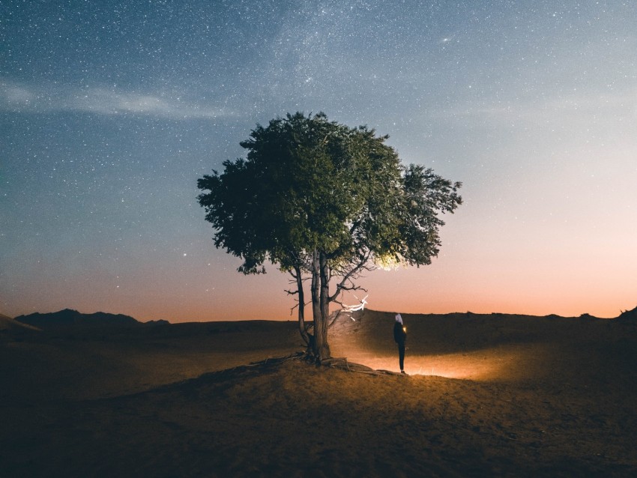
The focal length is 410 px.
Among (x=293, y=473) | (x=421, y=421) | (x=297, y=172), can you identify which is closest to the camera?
(x=293, y=473)

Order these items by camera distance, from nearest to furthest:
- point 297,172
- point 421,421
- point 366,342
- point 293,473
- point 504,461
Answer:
point 293,473 < point 504,461 < point 421,421 < point 297,172 < point 366,342

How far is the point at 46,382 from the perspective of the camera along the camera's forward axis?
66.8 ft

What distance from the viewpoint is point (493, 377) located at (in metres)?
18.7

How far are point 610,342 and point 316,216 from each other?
58.4 feet

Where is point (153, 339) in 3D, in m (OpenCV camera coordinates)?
(-18.71, 11.33, 46.53)

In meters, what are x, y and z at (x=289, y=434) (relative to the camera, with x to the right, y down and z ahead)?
(-0.73, 4.97, 10.41)

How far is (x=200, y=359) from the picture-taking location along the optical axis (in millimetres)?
28406

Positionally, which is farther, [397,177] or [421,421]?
[397,177]

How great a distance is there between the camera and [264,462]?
8.11 m

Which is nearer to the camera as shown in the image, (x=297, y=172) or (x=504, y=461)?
(x=504, y=461)

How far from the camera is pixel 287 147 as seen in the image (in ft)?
55.1

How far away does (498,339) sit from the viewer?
102ft

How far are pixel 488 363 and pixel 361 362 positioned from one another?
726 centimetres

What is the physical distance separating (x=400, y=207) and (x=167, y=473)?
14629 mm

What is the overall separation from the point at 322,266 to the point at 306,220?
10.2ft

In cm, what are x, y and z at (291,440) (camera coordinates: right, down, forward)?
(-65, 483, 984)

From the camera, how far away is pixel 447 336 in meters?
35.0

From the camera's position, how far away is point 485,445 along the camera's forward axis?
1023cm

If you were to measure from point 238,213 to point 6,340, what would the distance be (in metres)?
21.7

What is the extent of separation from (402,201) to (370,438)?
11.3m

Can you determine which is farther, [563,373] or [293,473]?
[563,373]

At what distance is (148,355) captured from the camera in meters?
30.9
